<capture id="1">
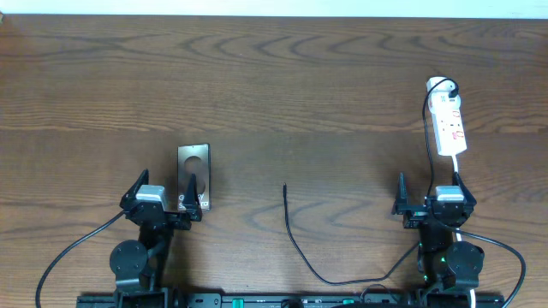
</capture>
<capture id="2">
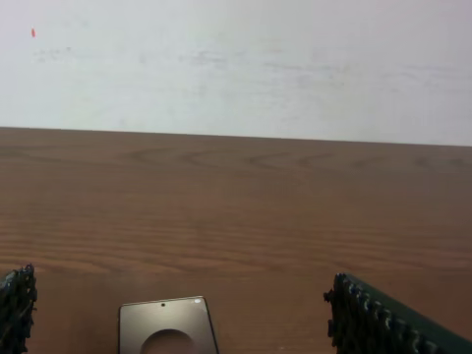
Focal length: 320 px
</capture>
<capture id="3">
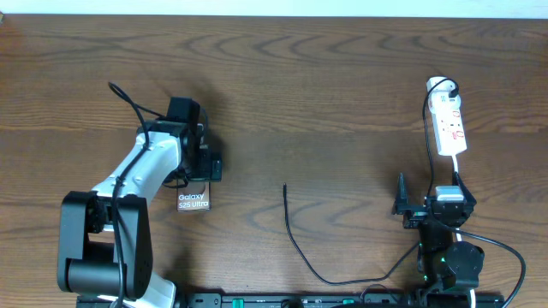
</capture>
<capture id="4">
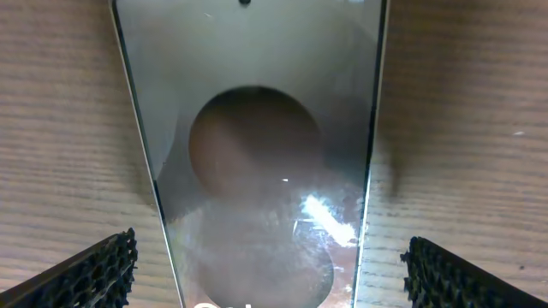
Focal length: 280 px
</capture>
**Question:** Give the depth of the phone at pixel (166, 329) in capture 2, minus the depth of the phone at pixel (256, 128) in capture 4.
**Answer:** 17.1 cm

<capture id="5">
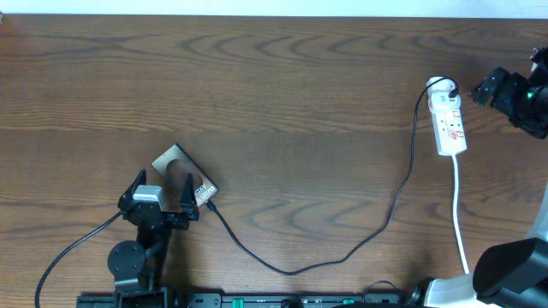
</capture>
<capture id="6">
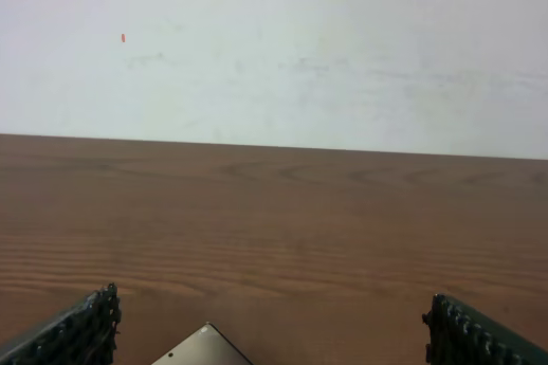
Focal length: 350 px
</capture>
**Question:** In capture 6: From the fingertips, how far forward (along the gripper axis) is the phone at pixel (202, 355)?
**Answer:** about 10.2 cm

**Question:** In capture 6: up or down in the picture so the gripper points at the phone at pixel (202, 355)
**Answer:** down

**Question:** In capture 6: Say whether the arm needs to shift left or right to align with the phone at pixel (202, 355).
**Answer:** left

